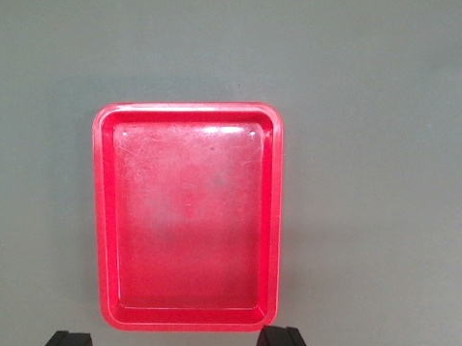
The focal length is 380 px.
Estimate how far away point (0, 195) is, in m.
0.572
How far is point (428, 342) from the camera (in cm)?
59.2
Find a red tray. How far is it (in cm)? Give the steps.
Pixel: (189, 173)
Endpoints: (187, 104), (187, 330)
Size in the image = 330 − 104 = 226 px
Physical size ≈ 33.2 cm
Depth = focal length × physical size / size in the image = 380 × 33.2 / 226 = 55.8 cm
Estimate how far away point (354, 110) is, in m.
0.539
